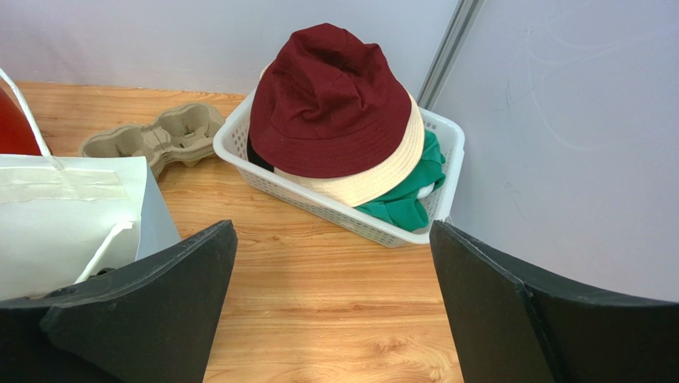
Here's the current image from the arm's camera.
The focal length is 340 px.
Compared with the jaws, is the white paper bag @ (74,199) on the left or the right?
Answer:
Left, I think.
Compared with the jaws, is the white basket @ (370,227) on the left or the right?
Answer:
Right, I think.
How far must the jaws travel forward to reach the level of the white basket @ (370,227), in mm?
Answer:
189 mm ahead.
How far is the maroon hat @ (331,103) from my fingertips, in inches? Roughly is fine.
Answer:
12 in away.
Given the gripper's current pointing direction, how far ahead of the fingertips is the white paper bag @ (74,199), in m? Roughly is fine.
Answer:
0.09 m along the approach axis.
